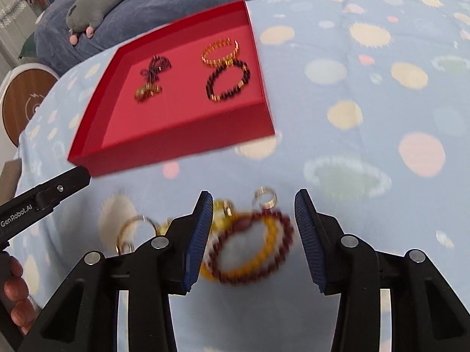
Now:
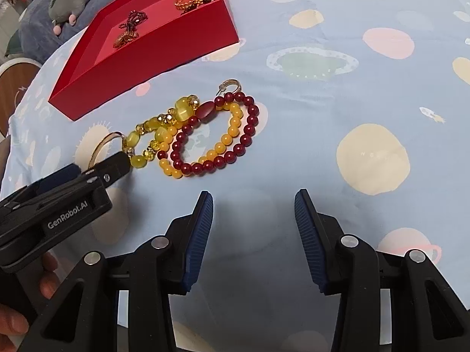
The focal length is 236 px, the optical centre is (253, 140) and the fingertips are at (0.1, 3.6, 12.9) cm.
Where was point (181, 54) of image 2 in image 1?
[213, 141]
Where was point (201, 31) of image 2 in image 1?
[236, 123]
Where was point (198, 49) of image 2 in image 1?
[231, 138]
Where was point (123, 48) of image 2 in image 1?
[148, 125]
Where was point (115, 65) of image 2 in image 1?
[142, 146]
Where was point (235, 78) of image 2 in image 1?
[271, 185]
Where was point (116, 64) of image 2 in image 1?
[143, 145]
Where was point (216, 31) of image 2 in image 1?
[251, 124]
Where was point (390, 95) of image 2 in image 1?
[413, 221]
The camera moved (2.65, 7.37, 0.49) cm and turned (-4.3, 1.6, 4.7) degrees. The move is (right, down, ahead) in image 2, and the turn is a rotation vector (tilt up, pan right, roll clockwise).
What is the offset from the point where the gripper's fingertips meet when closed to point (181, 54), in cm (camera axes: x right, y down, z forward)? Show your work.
In image 1: (213, 141)
Lens distortion: too large to triangulate
Depth by eye ≈ 21.1 cm
Right of the camera ≈ -7.0 cm
Down from the camera ≈ -8.3 cm
Offset = (right, down, depth) − fingertips = (-7.0, -8.3, 21.1) − (0.1, 3.6, 12.9) = (-7.1, -11.9, 8.2) cm
Between the fingers? no
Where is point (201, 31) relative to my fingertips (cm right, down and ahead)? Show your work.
In image 1: (236, 123)
Lens distortion: too large to triangulate
Depth by eye ≈ 19.4 cm
Right of the camera ≈ -4.7 cm
Down from the camera ≈ -9.9 cm
Offset = (right, down, depth) − fingertips = (-4.7, -9.9, 19.4) − (0.1, 3.6, 12.9) = (-4.8, -13.5, 6.5) cm
Between the fingers? no
